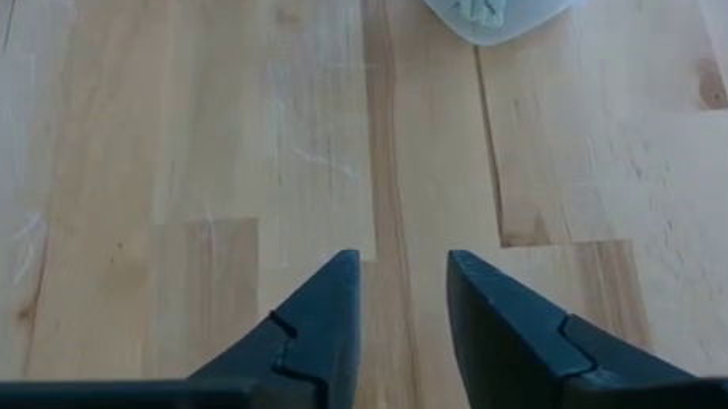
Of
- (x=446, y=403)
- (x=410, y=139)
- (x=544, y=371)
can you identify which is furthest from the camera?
(x=410, y=139)

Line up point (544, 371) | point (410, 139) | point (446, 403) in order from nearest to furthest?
point (544, 371)
point (446, 403)
point (410, 139)

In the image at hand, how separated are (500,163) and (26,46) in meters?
0.217

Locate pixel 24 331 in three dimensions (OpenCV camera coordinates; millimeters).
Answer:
(-128, 48, 196)

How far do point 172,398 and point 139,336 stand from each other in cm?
17.4

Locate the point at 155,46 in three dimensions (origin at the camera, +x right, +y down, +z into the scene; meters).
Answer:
(-0.091, -0.069, 0.224)

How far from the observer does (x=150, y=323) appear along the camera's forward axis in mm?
190

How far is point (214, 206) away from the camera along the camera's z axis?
20.0 centimetres

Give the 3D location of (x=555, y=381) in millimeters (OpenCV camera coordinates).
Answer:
(23, 21, 62)

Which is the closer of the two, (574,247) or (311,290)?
(311,290)

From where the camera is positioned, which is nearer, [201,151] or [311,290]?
[311,290]

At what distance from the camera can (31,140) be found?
219 mm

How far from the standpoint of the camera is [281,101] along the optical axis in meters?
0.209

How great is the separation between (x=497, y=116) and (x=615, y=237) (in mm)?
60

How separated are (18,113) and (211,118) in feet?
0.294

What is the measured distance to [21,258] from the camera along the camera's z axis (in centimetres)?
20.4

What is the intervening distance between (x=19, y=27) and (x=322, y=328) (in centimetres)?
24.7

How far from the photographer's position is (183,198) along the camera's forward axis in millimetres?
202

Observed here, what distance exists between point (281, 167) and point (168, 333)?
73 millimetres

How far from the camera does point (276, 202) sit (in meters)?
0.197

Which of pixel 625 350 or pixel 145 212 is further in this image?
pixel 145 212

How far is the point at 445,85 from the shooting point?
0.660 feet

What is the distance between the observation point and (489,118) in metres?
0.195
